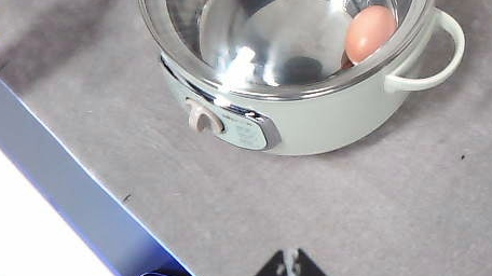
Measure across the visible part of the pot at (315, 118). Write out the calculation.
True size ≈ 24.5 cm
Edge pixels: (151, 33), (463, 33)
Size in pixels = 463 − 151 = 312 px
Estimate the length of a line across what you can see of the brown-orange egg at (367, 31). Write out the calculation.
True size ≈ 5.7 cm
Edge pixels: (345, 54), (391, 9)
Size in pixels = √((391 − 345)² + (54 − 9)²) = 64 px
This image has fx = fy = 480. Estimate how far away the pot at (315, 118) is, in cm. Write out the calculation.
Depth = focal length × true size ÷ size in pixels = 480 × 24.5 ÷ 312 = 37.7 cm
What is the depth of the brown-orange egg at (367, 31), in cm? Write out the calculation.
Depth = focal length × true size ÷ size in pixels = 480 × 5.7 ÷ 64 = 42.8 cm
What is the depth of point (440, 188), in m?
0.462
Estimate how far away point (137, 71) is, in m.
0.533
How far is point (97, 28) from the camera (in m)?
0.557
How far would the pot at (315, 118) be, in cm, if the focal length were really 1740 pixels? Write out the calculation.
Depth = focal length × true size ÷ size in pixels = 1740 × 24.5 ÷ 312 = 136.6 cm
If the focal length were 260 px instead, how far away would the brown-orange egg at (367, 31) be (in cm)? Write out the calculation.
Depth = focal length × true size ÷ size in pixels = 260 × 5.7 ÷ 64 = 23.2 cm
